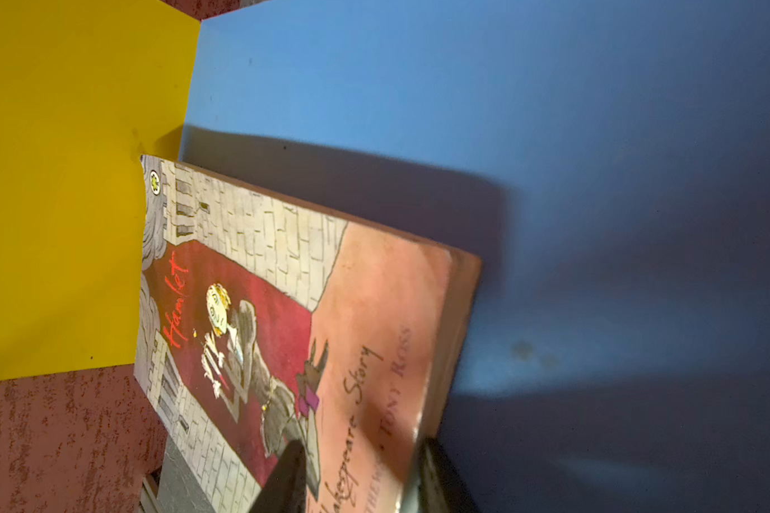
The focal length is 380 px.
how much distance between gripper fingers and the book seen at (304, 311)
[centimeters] around 4.6 centimetres
